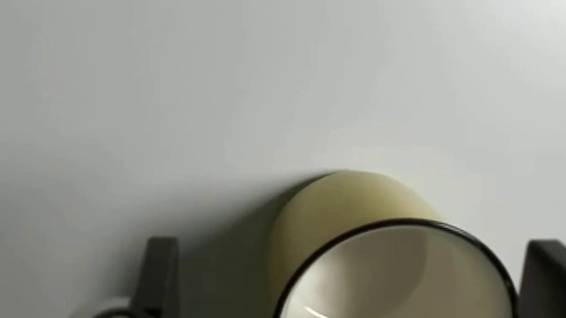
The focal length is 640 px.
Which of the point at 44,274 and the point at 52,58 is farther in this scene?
the point at 44,274

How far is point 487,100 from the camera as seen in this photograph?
319mm

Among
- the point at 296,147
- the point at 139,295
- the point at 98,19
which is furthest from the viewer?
the point at 296,147

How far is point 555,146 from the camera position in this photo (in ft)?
1.084

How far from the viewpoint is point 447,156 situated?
326mm

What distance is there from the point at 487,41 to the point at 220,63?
0.411 feet

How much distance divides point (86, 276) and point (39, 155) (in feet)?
0.225

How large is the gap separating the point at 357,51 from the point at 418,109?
42 millimetres

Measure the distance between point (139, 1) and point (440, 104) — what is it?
151 millimetres

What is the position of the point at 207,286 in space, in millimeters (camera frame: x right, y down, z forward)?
(-40, 67, 334)

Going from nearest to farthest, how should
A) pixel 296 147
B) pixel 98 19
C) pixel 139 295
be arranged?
1. pixel 139 295
2. pixel 98 19
3. pixel 296 147

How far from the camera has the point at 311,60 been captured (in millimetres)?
304

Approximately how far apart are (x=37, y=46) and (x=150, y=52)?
0.052 metres

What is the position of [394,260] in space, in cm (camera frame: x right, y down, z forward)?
(5.7, 5.2, 33.2)

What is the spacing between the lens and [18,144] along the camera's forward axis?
0.300 metres

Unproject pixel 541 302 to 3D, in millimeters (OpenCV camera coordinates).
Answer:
(60, 34, 154)

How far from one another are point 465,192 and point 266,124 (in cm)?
10.8

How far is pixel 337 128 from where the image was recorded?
1.035 feet

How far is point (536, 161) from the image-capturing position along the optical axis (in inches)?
13.06

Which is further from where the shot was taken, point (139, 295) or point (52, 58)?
point (52, 58)

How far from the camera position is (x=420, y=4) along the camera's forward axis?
302mm

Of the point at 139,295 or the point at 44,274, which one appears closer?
the point at 139,295

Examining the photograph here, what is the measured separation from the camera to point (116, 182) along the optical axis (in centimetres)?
31.1
